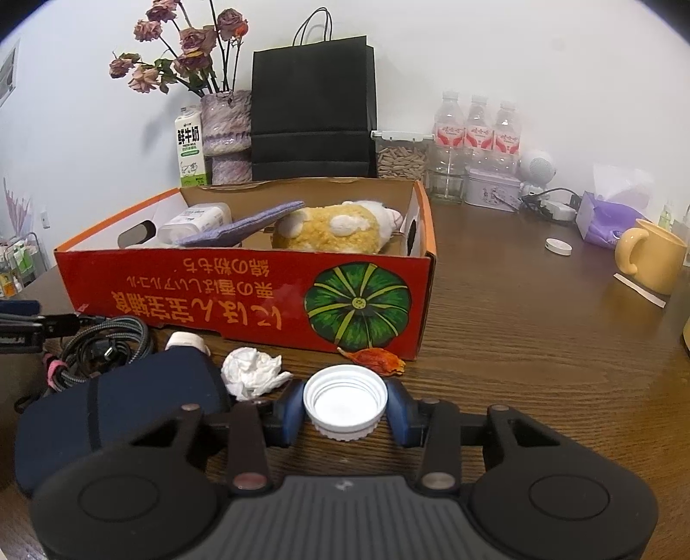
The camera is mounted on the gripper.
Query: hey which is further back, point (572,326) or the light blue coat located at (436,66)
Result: Not found.
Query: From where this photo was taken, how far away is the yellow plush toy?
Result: 26.8 centimeters.
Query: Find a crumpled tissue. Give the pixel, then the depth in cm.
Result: (254,373), 16.7 centimeters
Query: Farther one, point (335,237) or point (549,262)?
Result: Point (549,262).
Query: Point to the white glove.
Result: No white glove in this image.
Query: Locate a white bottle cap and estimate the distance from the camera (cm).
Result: (345,401), 13.3 centimeters
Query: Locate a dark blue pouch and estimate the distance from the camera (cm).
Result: (120,405), 12.4 centimeters
